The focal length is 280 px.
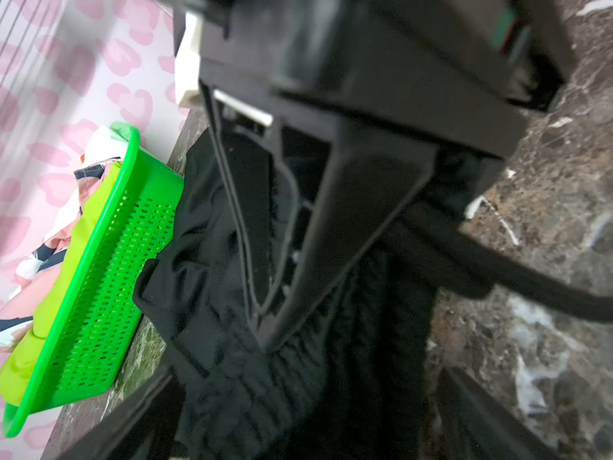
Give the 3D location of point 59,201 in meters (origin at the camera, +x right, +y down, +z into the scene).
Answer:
(-0.402, -0.043, 0.468)

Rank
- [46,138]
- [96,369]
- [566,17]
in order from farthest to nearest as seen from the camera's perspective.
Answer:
1. [46,138]
2. [96,369]
3. [566,17]

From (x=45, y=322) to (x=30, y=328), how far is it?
0.177ft

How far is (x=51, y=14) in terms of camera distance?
40.6 cm

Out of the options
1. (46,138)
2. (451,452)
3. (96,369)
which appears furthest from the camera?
(46,138)

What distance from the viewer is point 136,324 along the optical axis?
39.8cm

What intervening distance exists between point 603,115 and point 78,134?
0.612 meters

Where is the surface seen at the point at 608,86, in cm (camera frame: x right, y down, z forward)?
(13.8, -6.1, 12.3)

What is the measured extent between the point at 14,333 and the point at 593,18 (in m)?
0.572

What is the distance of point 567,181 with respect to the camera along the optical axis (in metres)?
0.125

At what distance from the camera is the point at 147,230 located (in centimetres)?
35.8

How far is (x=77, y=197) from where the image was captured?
37.7cm

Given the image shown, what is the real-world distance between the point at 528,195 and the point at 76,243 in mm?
414

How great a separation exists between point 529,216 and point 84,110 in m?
0.592

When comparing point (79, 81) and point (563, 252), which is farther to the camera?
point (79, 81)

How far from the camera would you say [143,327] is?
39.7 centimetres

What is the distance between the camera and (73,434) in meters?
0.485

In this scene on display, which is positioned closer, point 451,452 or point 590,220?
point 451,452

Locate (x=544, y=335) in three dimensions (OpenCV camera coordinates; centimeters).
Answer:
(10.0, 4.1, 11.8)

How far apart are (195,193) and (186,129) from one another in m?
0.247

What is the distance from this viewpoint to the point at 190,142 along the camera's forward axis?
48.1 cm

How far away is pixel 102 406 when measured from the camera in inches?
16.86

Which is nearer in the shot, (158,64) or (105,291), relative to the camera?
(105,291)
